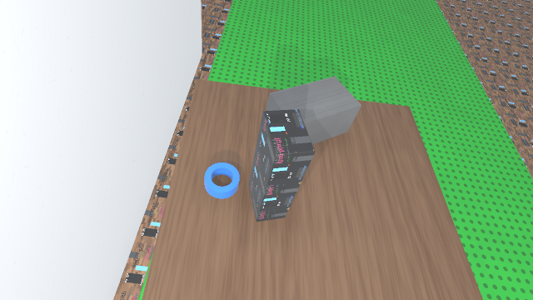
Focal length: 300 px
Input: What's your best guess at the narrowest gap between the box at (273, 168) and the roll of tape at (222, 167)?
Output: ~1.5 cm
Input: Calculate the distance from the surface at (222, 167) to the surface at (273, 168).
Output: ~14.8 cm
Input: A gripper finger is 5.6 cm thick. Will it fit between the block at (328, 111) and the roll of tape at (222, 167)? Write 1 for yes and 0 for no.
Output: 1
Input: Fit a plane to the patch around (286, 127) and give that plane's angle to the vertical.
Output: ~90°
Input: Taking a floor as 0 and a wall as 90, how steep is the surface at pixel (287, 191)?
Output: ~90°
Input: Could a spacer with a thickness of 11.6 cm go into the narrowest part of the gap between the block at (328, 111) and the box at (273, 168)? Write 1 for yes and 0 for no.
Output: 0
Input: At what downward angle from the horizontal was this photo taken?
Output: ~52°
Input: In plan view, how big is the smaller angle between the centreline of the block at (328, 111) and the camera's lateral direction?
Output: ~28°
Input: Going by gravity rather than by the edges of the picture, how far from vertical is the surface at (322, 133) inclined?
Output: ~0°
